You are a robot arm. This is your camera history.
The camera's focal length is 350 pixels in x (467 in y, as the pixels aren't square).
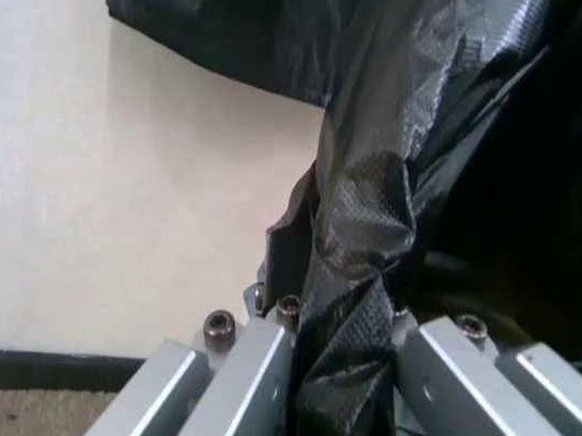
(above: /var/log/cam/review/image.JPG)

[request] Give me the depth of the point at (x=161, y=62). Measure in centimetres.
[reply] 34.7
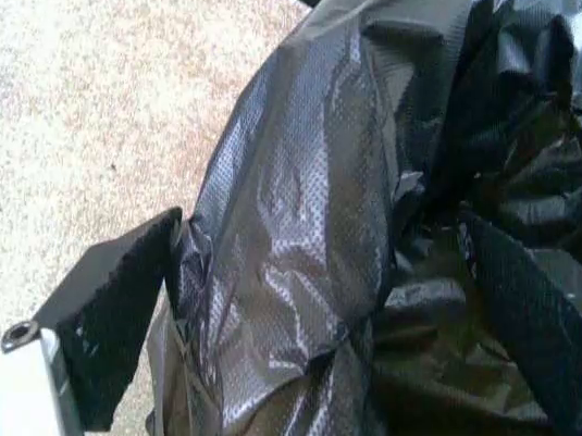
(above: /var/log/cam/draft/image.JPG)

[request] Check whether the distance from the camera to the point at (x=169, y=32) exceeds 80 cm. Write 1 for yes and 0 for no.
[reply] 0
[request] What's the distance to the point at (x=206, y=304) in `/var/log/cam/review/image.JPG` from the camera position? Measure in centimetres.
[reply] 50.2
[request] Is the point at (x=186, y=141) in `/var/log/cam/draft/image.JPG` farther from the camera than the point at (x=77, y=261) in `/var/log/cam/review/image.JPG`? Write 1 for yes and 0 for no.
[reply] 0
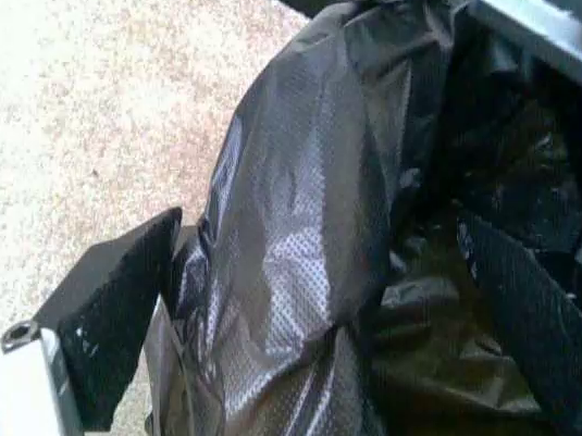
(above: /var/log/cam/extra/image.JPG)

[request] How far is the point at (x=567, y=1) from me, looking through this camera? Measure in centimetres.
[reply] 7.2
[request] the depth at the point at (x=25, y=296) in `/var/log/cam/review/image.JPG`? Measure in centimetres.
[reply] 41.6
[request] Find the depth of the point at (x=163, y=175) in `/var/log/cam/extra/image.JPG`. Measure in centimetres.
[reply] 34.6
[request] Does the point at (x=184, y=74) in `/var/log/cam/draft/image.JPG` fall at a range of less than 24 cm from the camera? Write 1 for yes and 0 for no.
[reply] 0
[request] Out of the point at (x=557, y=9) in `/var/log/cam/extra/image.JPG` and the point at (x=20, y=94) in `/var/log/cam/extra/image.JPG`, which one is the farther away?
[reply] point at (x=20, y=94) in `/var/log/cam/extra/image.JPG`
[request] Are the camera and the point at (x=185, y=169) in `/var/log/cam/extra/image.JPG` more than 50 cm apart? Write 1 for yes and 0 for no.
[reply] 0
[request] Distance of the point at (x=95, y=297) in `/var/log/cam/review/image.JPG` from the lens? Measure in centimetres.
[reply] 44.4
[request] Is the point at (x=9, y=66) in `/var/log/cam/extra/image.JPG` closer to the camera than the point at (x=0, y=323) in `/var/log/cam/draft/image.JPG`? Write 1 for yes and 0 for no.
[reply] 0
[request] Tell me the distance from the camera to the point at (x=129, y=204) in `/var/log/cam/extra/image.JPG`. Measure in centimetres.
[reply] 32.7
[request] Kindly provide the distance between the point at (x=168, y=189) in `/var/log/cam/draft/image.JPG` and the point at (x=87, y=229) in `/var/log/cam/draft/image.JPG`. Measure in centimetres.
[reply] 7.4
